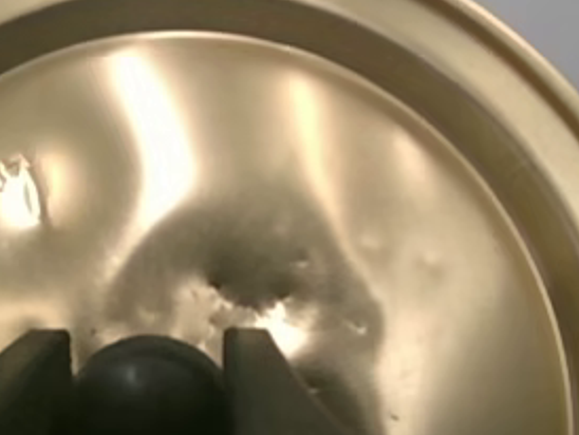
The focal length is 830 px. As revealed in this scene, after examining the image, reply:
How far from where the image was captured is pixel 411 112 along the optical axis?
14.7 cm

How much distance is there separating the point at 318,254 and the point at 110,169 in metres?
0.039

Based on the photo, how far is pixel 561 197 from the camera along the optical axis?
137 mm

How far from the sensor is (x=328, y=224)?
0.475 ft

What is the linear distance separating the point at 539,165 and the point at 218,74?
57 millimetres

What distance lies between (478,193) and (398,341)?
0.096 feet

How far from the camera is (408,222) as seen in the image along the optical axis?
0.145 meters

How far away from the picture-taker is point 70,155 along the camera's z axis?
14.5 centimetres

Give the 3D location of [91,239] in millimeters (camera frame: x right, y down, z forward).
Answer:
(-35, 4, 143)

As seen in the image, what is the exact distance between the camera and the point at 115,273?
0.143 m

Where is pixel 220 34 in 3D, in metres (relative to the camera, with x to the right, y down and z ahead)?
(-0.013, -0.033, 0.147)

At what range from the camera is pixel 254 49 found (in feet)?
0.483

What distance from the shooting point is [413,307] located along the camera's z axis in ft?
0.473

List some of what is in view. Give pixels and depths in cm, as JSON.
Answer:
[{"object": "gold lid", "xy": [182, 265], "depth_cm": 14.3}]
